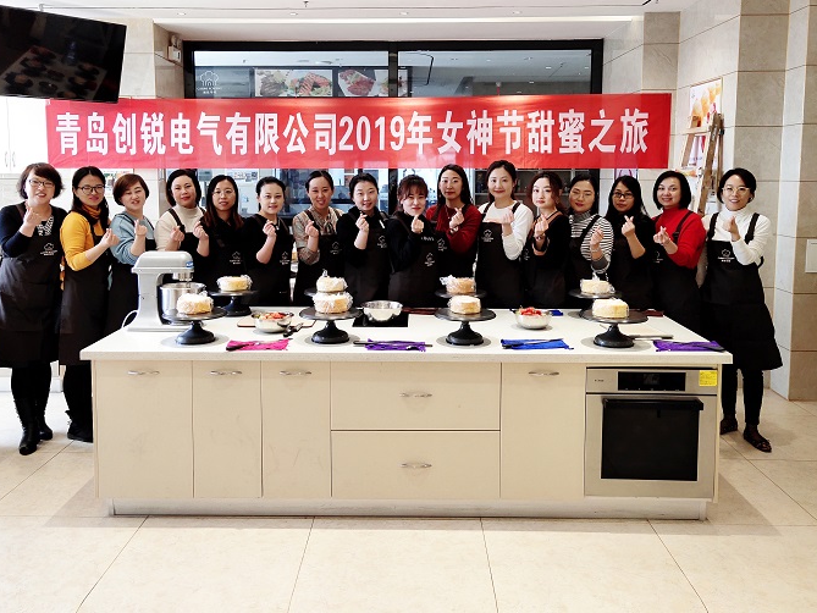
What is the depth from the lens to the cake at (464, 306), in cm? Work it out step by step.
Edge pixels: (447, 305), (481, 305)
Real size parallel to the image plane ≈ 16.1 cm
Size in the image = 481 - 447 = 34 px
Focal length ≈ 820 px
Depth = focal length · real size / size in the image = 820 · 16.1 / 34 = 388.3 cm
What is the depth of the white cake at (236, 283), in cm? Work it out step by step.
Edge pixels: (217, 284), (251, 282)
Real size parallel to the image plane ≈ 20.2 cm
Size in the image = √((251 - 217)² + (284 - 282)²) = 34 px
Depth = focal length · real size / size in the image = 820 · 20.2 / 34 = 487.2 cm
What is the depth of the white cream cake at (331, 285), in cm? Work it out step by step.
Edge pixels: (316, 284), (346, 284)
Real size parallel to the image plane ≈ 17.8 cm
Size in the image = 346 - 316 = 30 px
Depth = focal length · real size / size in the image = 820 · 17.8 / 30 = 486.5 cm
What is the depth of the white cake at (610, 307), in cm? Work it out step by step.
Edge pixels: (591, 308), (628, 308)
Real size parallel to the image plane ≈ 17.9 cm
Size in the image = 628 - 591 = 37 px
Depth = focal length · real size / size in the image = 820 · 17.9 / 37 = 396.7 cm
